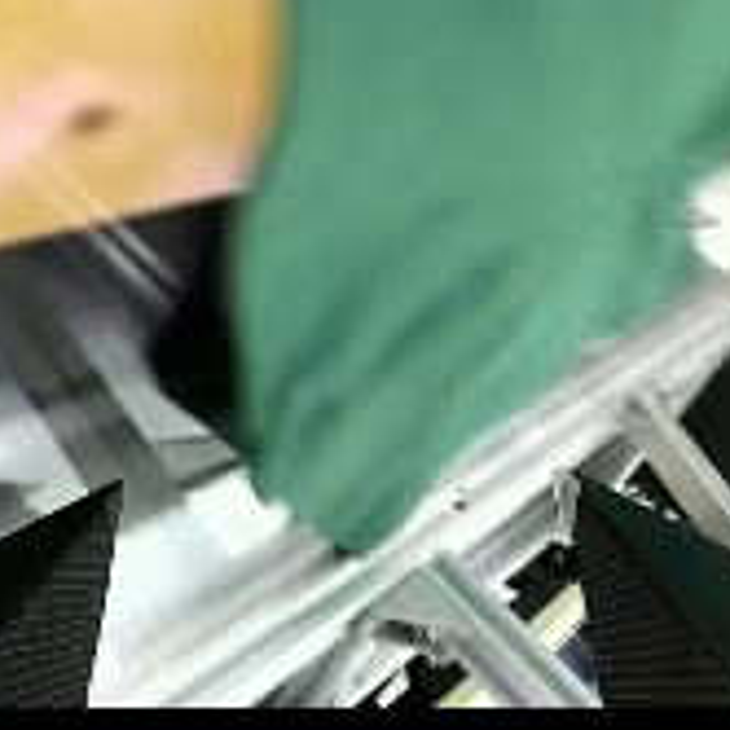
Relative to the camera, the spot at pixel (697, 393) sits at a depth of 643mm.
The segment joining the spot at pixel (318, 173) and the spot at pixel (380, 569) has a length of 200mm.
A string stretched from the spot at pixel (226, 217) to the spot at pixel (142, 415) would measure 63mm.
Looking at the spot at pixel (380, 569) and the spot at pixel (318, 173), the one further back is the spot at pixel (380, 569).
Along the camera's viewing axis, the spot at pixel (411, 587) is 420mm out.
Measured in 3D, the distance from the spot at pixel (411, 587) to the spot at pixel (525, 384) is 107mm.
